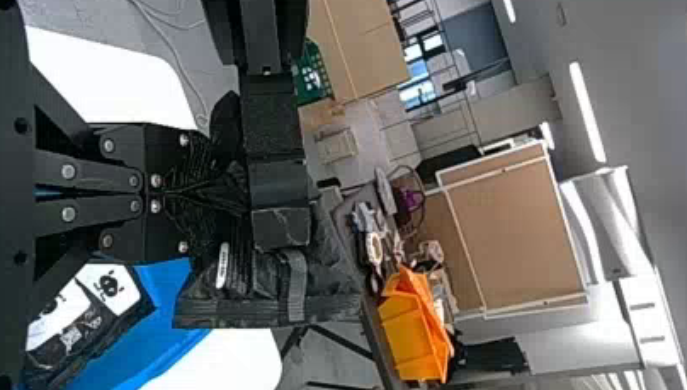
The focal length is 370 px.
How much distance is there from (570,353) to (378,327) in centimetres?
400.3

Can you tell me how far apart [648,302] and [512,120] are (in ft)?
7.47

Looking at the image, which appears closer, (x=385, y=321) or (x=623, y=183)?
(x=385, y=321)

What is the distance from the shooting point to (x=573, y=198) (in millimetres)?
3628

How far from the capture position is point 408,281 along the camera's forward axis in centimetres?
126.2

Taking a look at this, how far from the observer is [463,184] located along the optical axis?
3044 mm

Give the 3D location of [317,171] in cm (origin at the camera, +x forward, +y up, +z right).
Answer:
(312.5, 20.2, -22.2)

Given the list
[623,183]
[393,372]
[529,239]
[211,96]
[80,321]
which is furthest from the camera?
[623,183]

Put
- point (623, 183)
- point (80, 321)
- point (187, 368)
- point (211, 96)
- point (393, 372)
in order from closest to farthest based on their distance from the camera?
1. point (80, 321)
2. point (187, 368)
3. point (393, 372)
4. point (211, 96)
5. point (623, 183)

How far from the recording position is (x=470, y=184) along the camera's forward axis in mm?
3034

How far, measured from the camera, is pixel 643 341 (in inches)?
145.39

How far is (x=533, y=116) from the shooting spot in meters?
4.12

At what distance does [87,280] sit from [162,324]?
0.334 feet

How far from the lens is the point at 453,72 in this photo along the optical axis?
4694 mm

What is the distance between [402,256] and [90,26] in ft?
5.33

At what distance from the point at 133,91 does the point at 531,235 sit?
3066 millimetres

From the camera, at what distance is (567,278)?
2.92 m

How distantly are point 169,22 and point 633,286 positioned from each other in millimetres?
4586

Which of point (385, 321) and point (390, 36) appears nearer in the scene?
point (385, 321)

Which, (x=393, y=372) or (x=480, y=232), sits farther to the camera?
(x=480, y=232)

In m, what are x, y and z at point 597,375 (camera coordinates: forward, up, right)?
(3.973, -1.952, 2.749)

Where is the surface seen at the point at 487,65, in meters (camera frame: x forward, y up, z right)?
(4.815, 1.703, 1.891)

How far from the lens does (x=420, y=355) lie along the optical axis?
1.22 metres
